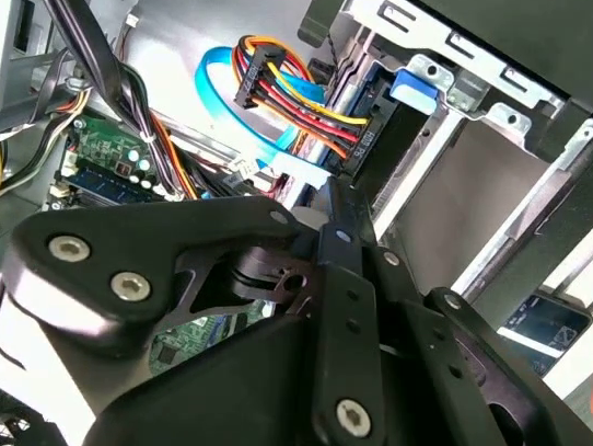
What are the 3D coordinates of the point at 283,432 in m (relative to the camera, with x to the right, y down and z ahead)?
(-0.002, 0.032, 0.065)

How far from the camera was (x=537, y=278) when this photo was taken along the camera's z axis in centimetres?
16.8

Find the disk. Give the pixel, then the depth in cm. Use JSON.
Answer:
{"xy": [390, 128], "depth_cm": 16.7}

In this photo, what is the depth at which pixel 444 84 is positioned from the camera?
153 millimetres

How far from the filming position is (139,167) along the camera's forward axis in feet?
1.06

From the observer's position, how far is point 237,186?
0.29 meters

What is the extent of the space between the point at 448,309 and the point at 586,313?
34.3 centimetres

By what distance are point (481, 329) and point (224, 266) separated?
0.227ft

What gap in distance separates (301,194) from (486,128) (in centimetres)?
13.6

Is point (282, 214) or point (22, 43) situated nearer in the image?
point (282, 214)

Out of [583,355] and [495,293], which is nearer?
[495,293]

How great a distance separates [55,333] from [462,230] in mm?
214

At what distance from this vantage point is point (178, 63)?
30.7 centimetres

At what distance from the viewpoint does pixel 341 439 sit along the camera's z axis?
59 millimetres

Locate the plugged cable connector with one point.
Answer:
(357, 139)

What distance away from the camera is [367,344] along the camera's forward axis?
80mm

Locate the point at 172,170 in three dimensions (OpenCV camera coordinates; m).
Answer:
(-0.077, -0.032, 0.271)

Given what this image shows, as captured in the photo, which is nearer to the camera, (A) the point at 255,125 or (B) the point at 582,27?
(B) the point at 582,27

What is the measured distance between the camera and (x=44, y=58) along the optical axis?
24.3cm
